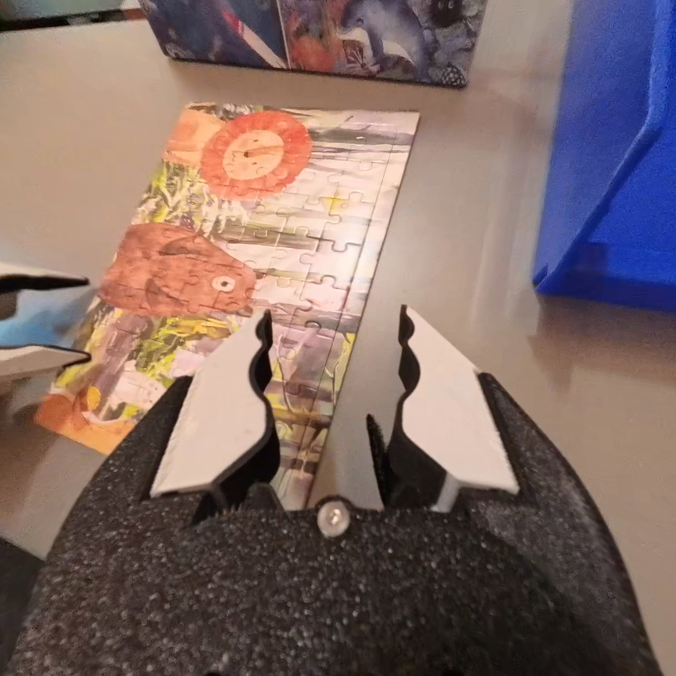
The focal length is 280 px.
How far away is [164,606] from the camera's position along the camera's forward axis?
0.042 m

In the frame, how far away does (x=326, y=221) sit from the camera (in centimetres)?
20.6

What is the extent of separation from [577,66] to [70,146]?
42.9 cm

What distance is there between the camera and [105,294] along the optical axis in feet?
0.753

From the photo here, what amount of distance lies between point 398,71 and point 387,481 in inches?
11.50

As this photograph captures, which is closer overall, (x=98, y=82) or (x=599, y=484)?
(x=599, y=484)

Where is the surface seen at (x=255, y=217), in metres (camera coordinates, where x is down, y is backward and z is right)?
(-0.093, -0.219, -0.064)

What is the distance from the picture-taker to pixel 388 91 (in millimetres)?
225

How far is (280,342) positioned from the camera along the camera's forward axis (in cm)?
18.9

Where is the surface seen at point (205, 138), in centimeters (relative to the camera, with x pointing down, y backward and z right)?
(-17.7, -25.2, -11.8)

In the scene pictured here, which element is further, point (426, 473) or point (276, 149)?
point (276, 149)

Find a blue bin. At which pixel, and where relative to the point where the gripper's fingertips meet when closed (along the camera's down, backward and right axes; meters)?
(621, 146), offset (-0.042, 0.067, 0.086)

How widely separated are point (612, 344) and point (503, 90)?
0.191m

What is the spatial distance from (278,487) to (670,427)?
20.3cm

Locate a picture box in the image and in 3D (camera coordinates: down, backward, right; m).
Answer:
(329, 36), at (-0.233, -0.220, -0.007)

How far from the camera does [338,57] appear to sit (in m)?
0.228

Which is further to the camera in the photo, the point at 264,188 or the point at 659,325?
the point at 264,188

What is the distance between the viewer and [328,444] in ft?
0.549

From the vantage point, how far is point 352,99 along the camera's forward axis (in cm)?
23.0
